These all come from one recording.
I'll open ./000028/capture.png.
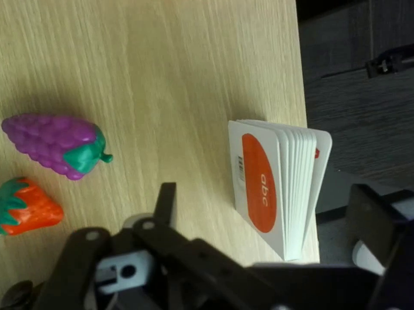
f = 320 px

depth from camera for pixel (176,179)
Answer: ~0.292 m.
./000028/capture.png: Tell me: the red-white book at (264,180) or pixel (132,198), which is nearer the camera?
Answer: The red-white book at (264,180).
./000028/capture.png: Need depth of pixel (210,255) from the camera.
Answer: ~0.091 m.
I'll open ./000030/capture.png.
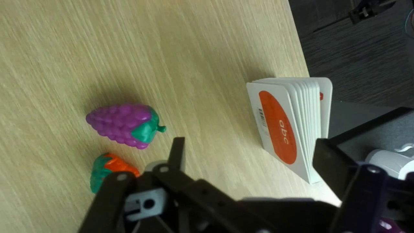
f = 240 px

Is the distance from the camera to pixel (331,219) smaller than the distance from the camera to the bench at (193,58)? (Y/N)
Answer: Y.
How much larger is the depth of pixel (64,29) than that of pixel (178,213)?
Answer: ~0.144 m.
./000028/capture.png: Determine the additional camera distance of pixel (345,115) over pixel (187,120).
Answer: ~0.991 m.
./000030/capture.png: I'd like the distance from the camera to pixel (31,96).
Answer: ~0.250 m.
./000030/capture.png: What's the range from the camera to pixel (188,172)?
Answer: ~0.295 m.
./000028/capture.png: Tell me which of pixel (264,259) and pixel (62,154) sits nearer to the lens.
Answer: Pixel (62,154).
